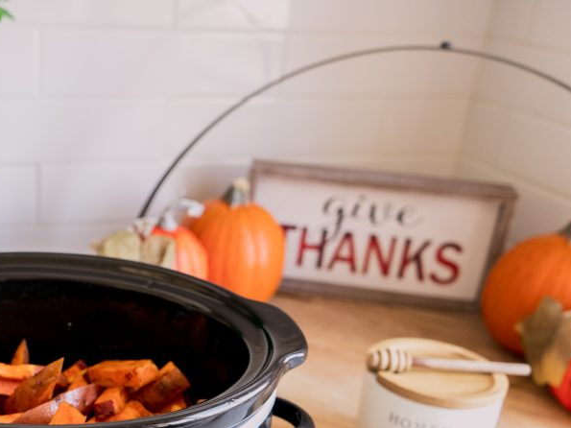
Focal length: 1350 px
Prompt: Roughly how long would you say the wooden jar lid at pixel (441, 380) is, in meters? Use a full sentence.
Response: From one end to the other, the wooden jar lid at pixel (441, 380) is roughly 0.112 m.

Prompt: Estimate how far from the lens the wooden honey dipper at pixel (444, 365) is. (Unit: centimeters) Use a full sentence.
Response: The distance between the lens and the wooden honey dipper at pixel (444, 365) is 108.4 cm.

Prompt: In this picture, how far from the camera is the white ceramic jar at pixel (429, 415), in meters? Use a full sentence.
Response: The distance from the camera to the white ceramic jar at pixel (429, 415) is 1.053 m.

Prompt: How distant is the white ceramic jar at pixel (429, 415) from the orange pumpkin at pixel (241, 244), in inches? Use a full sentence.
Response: The vector from the orange pumpkin at pixel (241, 244) to the white ceramic jar at pixel (429, 415) has a length of 13.5 in.

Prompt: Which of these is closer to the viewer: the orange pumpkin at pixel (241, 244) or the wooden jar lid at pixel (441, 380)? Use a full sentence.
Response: Looking at the orange pumpkin at pixel (241, 244) and the wooden jar lid at pixel (441, 380), the camera sits closer to the wooden jar lid.

